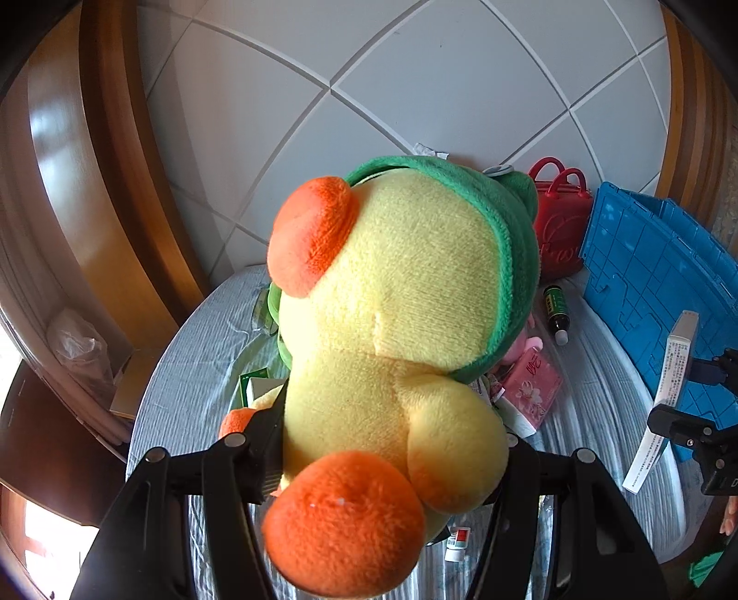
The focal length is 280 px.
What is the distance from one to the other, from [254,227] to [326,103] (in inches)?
14.55

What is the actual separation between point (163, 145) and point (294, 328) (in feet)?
2.507

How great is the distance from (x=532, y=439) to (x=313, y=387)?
43.4cm

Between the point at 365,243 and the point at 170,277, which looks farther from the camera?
the point at 170,277

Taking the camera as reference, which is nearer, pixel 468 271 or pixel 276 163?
pixel 468 271

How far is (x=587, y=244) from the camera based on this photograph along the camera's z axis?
482 millimetres

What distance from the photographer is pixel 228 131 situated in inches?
19.65

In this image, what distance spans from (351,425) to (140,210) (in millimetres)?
751

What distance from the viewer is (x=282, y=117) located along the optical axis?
495 mm

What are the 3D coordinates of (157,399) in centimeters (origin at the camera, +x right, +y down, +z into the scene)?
(-44.3, 18.0, 45.2)

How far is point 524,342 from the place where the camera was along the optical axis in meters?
0.425

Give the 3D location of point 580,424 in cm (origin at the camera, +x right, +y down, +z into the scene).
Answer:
(36.6, 19.2, 36.0)

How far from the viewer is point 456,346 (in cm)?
7.7

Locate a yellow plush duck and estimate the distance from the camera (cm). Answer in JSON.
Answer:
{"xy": [397, 323], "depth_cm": 7.7}

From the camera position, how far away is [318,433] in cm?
7.4

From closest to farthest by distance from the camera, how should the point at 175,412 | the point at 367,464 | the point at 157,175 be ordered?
the point at 367,464 < the point at 175,412 < the point at 157,175

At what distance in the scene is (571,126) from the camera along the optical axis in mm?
474

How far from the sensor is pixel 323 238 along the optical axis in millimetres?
82
